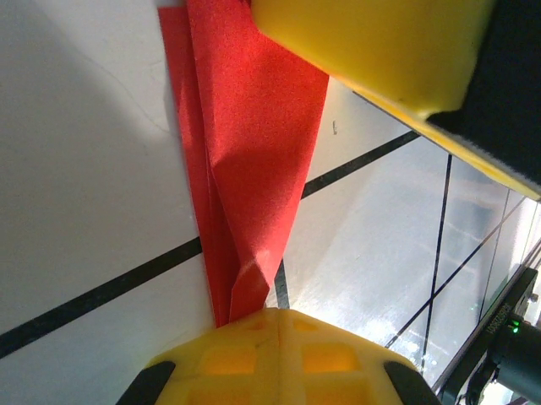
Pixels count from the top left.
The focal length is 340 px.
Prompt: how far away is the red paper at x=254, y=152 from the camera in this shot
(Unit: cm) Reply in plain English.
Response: It's about 7.2 cm away.

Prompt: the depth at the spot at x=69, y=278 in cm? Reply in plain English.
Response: It's about 5.6 cm away.

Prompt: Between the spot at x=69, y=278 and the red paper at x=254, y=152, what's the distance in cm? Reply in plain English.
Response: 4.2 cm

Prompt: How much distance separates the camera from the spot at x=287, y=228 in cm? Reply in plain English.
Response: Its depth is about 8.5 cm.

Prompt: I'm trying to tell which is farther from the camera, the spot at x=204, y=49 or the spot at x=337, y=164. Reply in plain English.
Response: The spot at x=337, y=164 lies farther out.

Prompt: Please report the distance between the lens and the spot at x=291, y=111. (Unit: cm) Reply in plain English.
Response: 7.5 cm.

